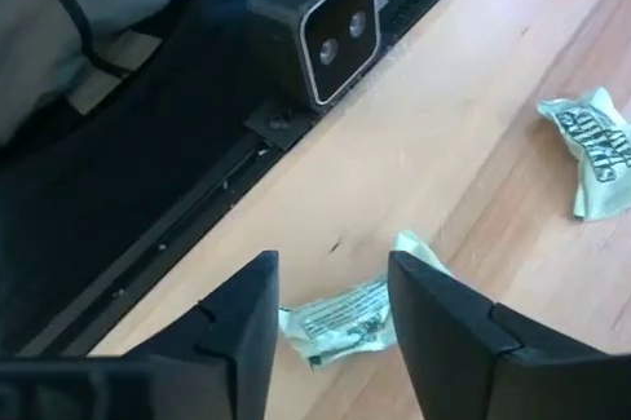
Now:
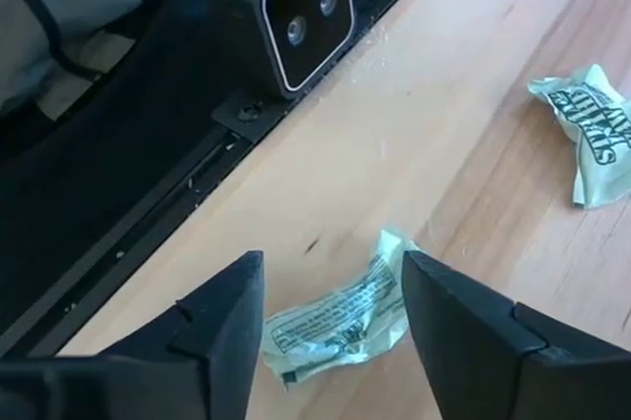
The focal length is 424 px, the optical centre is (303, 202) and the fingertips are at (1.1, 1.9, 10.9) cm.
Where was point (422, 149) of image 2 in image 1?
[438, 160]
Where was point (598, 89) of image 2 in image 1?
[602, 112]
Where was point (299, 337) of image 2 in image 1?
[324, 326]
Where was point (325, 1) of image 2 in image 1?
[354, 25]
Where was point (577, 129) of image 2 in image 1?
[580, 149]
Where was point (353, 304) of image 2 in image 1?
[373, 299]
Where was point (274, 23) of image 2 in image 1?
[310, 46]
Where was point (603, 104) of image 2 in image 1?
[605, 126]
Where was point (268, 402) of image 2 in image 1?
[295, 382]
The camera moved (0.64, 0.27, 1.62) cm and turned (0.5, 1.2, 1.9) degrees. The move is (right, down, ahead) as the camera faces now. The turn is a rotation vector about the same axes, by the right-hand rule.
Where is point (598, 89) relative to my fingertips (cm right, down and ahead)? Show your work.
Same point in image 1: (602, 112)
Lens distortion: small
Corrected for the turn = (602, 112) rotated by (-0.5, -1.2, -1.9) degrees = (585, 108)
Parallax in y = 108 - 89 = 19 px
Pixels from centre = 108 - 202 = -94 px
Depth = (focal length * move down - pixels from centre * move ahead) / parallax = (424 * 0.27 - (-94) * 1.62) / 19 = (114.48 - (-152.28)) / 19 = 266.76 / 19 = 14.0 cm
Right of the camera ≈ 9.9 cm
Down from the camera ≈ -3.8 cm
Offset = (right, down, depth) - fingertips = (9.9, -3.8, 14.0) - (1.1, 1.9, 10.9) = (8.8, -5.7, 3.1) cm
Is that point where the fingertips would close? no
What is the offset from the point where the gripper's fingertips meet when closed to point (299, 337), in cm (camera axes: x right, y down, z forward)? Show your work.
Same point in image 1: (324, 326)
Lens distortion: small
Corrected for the turn = (324, 326) rotated by (-0.5, -1.2, -1.9) degrees = (319, 329)
Parallax in x = 319 - 299 = 20 px
Pixels from centre = 319 - 303 = 16 px
Depth = (focal length * move right - pixels from centre * move ahead) / parallax = (424 * 0.64 - 16 * 1.62) / 20 = (271.36 - 25.92) / 20 = 245.44 / 20 = 12.3 cm
Right of the camera = (x - centre x) * depth / focal length = (299 - 303) * 12.3 / 424 = -0.1 cm
Down from the camera = (y - centre y) * depth / focal length = (337 - 202) * 12.3 / 424 = 3.9 cm
Offset = (right, down, depth) - fingertips = (-0.1, 3.9, 12.3) - (1.1, 1.9, 10.9) = (-1.2, 2.0, 1.4) cm
Is that point where the fingertips would close? no
